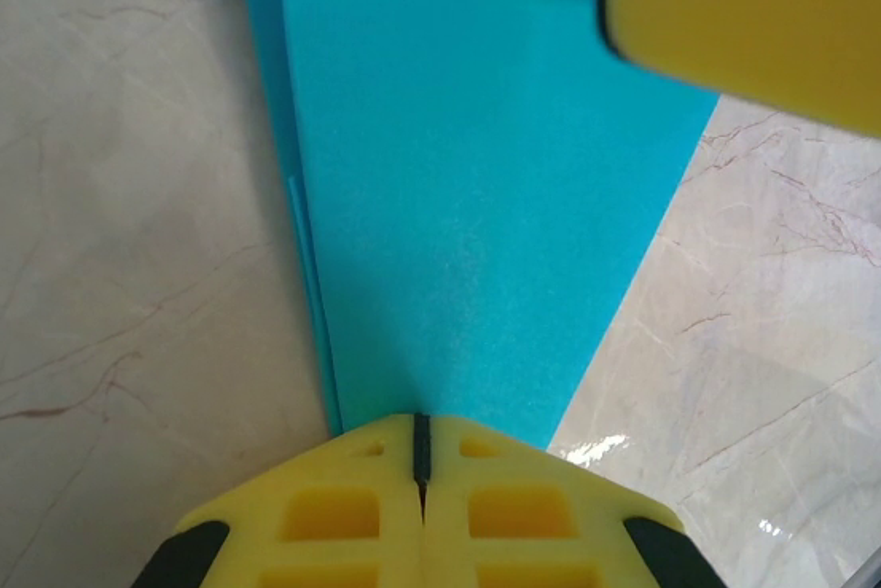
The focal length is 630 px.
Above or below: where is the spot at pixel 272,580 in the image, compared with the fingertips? Below
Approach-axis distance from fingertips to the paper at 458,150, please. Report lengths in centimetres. 1.4 centimetres
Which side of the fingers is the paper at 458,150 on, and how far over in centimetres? Right by 0.5 centimetres
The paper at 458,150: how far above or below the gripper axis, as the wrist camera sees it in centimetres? Up by 4.2 centimetres
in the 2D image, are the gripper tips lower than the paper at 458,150 Yes
